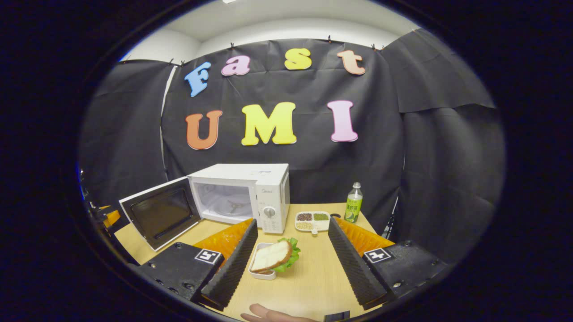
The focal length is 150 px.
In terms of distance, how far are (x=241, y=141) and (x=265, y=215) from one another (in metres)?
0.598

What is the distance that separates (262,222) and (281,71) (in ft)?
3.192

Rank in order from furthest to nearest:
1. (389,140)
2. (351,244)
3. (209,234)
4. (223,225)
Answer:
(389,140) → (223,225) → (209,234) → (351,244)

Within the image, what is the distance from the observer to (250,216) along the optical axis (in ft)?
1.820

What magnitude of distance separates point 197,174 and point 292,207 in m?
0.525

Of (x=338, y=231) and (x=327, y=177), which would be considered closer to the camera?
(x=338, y=231)

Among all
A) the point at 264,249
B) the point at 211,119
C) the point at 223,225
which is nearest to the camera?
the point at 264,249

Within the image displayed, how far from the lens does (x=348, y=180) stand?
0.808 m

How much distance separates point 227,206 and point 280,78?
0.914 meters

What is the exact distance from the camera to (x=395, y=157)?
71.6 centimetres

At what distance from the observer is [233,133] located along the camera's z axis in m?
0.868

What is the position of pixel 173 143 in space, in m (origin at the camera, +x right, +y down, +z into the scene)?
(-0.896, -0.184, 0.840)

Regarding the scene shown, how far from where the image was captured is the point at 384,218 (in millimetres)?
783

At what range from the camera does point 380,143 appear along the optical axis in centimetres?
73.2

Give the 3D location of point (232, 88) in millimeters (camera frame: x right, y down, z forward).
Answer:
(-385, -585, 796)

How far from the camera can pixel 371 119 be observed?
0.723 metres

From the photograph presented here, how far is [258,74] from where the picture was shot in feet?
2.523

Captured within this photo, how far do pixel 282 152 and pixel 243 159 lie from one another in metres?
0.263

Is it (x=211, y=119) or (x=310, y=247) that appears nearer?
(x=310, y=247)

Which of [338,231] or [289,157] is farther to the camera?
[289,157]

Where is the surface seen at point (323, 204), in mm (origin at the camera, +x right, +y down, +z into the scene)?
(200, 260, 755)

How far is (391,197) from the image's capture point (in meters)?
0.753

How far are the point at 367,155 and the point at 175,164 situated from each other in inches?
54.54
